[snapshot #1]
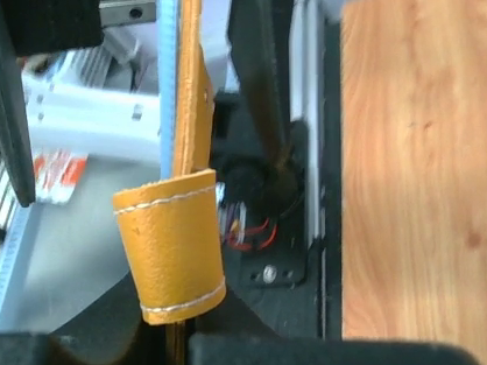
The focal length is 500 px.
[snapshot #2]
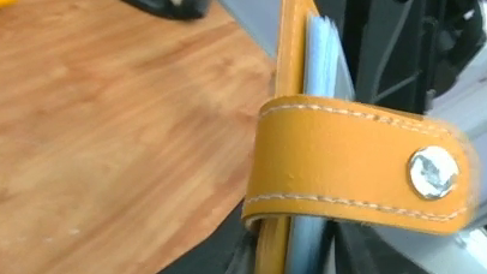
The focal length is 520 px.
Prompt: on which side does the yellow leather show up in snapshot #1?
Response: left

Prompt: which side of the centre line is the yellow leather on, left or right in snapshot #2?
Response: right

